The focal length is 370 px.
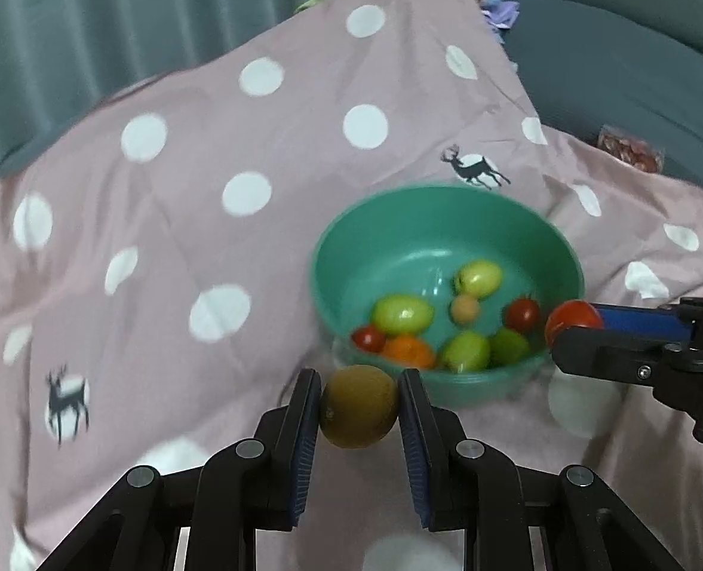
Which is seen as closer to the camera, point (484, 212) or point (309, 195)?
point (484, 212)

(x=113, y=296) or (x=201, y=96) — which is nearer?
(x=113, y=296)

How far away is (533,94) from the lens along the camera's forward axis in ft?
1.803

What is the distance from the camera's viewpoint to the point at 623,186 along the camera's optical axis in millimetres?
466

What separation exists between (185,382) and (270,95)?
0.420 metres

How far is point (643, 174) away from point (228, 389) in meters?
0.639

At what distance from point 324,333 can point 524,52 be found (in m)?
0.682

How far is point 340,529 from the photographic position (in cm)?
18.6

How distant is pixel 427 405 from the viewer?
9.6cm

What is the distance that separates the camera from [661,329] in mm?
113

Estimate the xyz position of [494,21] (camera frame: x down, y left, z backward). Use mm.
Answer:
(-548, -295, -576)

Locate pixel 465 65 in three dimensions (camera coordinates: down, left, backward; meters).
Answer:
(-0.346, -0.178, -0.484)

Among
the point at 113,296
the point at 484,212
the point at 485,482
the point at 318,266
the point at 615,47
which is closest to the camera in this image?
the point at 485,482

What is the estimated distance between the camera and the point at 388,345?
262mm

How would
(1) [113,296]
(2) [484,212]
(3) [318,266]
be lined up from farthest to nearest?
(1) [113,296]
(2) [484,212]
(3) [318,266]

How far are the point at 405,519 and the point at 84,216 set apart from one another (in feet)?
1.661

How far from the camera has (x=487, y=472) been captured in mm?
68

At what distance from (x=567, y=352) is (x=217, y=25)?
1.058m

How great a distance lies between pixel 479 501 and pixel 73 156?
0.563m

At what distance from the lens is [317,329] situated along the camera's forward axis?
28.8 cm

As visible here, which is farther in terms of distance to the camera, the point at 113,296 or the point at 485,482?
the point at 113,296

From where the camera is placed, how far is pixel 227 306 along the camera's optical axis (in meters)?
0.351

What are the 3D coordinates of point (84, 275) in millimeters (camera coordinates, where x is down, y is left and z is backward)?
(-13, 366, -406)
